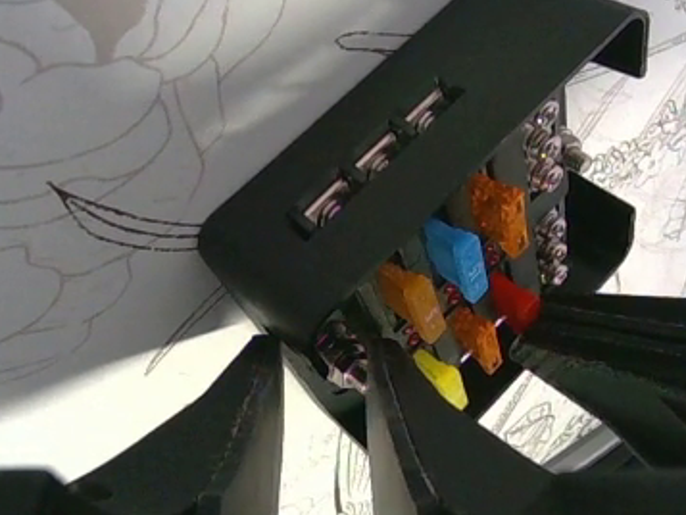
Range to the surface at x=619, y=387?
around 0.156 meters

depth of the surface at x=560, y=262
around 0.181 meters

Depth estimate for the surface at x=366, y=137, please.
around 0.134 meters

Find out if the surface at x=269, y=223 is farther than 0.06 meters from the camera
yes

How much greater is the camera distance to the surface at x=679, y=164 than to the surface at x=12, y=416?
around 0.165 meters

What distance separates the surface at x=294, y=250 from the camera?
around 0.126 meters

